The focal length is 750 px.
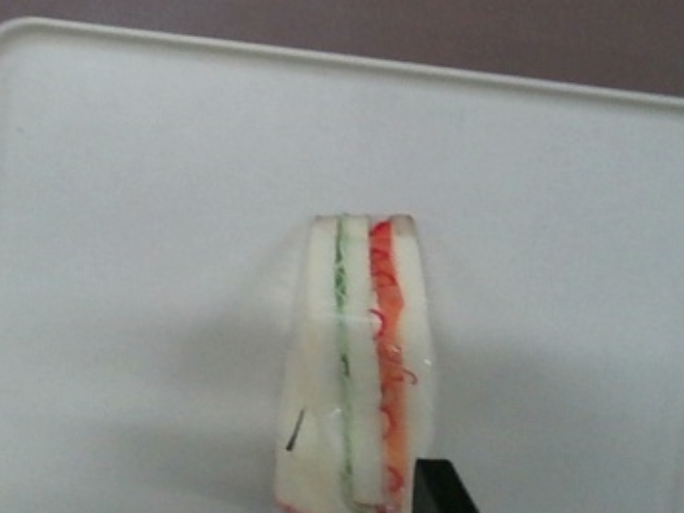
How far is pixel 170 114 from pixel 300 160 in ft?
0.213

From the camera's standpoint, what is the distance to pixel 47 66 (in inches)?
13.01

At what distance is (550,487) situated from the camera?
0.382m

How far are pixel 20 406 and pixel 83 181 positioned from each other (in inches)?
4.50

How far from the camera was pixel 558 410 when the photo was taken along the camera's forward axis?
1.239 feet

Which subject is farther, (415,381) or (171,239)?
(171,239)

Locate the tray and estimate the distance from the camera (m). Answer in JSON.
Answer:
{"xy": [116, 241], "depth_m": 0.345}

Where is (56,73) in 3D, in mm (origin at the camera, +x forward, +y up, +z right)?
(332, 85, -133)

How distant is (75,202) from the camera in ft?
1.117

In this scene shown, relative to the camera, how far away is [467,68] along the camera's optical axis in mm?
354

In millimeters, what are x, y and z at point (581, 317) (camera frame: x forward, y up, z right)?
(373, -29, 113)

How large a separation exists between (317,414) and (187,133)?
0.462ft

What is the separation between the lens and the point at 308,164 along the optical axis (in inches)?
13.80

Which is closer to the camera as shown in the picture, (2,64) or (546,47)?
(2,64)

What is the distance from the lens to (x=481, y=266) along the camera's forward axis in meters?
0.365

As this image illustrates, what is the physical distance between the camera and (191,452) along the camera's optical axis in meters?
0.361

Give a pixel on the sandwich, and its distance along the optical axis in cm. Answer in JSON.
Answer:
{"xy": [362, 375], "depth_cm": 31.9}

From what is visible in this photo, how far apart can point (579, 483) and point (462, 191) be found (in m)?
0.155
